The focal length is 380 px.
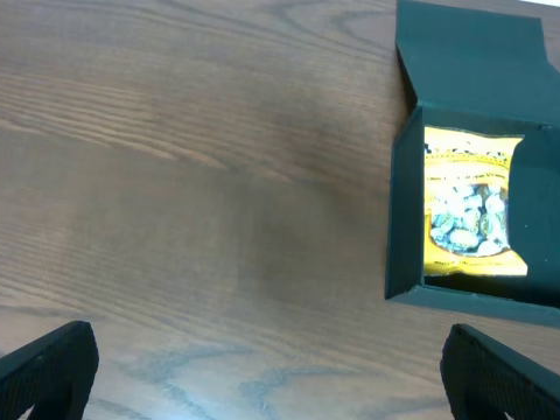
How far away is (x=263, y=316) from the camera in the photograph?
36.9cm

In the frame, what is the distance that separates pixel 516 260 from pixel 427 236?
85mm

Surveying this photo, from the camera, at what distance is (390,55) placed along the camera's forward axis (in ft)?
1.63

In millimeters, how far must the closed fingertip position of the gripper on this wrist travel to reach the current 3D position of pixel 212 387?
285

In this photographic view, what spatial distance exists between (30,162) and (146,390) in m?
0.28

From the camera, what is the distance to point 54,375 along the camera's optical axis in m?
0.08

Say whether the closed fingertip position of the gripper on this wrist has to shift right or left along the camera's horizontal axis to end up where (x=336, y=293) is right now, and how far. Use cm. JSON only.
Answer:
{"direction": "right", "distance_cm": 6.0}

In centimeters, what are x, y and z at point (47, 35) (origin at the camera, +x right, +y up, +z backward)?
(-30.2, 22.6, -47.6)

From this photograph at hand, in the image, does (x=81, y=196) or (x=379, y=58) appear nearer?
(x=81, y=196)

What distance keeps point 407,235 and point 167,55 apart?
1.189 feet

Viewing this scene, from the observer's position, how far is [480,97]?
15.82 inches

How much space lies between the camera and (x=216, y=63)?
47.5cm

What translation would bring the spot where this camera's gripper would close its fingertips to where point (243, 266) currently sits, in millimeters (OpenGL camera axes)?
(-33, -24, -290)

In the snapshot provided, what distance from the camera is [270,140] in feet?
1.44

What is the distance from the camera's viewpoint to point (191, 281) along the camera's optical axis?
1.235 ft

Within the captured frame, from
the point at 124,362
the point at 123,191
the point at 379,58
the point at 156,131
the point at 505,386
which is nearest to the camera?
the point at 505,386

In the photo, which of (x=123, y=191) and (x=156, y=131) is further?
(x=156, y=131)

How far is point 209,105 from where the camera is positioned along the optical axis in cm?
45.2

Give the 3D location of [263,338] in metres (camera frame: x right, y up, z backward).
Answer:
(-0.017, -0.123, -0.361)

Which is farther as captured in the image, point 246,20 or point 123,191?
point 246,20

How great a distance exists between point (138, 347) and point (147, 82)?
30.7 centimetres

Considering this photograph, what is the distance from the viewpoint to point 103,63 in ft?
1.53

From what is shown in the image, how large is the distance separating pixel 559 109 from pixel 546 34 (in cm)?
20.1

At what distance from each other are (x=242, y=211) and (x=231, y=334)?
0.13 m

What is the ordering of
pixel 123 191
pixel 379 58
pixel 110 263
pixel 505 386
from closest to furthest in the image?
pixel 505 386, pixel 110 263, pixel 123 191, pixel 379 58

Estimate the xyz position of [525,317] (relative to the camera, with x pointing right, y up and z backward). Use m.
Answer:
(0.228, -0.101, -0.358)

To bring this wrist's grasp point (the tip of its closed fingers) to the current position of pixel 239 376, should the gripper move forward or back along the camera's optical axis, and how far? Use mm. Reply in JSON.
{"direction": "forward", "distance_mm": 253}
